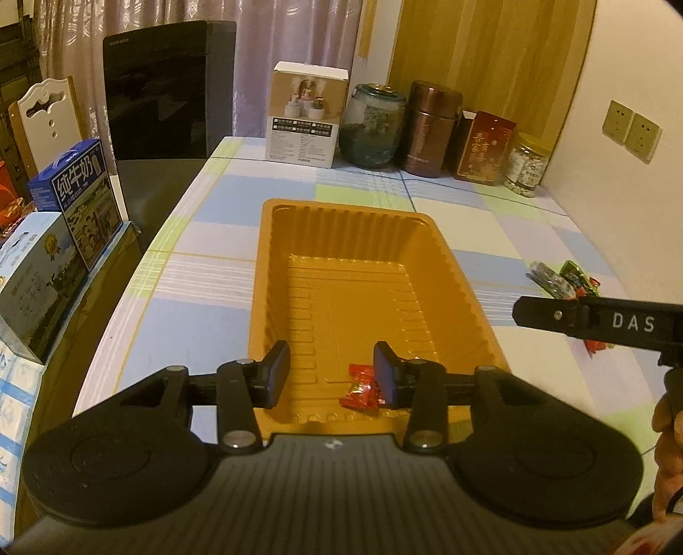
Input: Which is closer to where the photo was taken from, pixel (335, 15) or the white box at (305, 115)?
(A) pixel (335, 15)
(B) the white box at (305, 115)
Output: B
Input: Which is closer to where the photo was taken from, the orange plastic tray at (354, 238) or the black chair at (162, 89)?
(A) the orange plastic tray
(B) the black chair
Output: A
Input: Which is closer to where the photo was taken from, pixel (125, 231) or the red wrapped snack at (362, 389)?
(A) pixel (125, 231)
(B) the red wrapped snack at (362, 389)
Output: B
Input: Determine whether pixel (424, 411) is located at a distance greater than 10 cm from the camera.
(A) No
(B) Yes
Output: A
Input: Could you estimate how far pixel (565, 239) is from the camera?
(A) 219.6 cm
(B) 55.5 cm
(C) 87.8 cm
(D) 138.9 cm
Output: B
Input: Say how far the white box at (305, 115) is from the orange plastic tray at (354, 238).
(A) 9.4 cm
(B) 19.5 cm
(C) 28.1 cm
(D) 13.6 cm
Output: C
